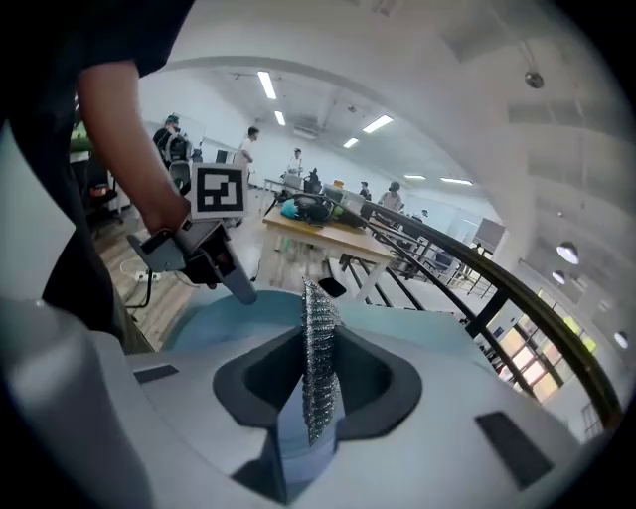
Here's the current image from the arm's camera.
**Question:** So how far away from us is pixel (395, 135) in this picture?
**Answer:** 329.0 centimeters

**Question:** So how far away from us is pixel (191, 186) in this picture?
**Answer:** 12.2 centimeters

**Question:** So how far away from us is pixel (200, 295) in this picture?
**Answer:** 21.5 centimeters

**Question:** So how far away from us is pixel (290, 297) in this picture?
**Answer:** 26.0 centimeters

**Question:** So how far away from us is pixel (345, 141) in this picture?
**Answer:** 453.7 centimeters

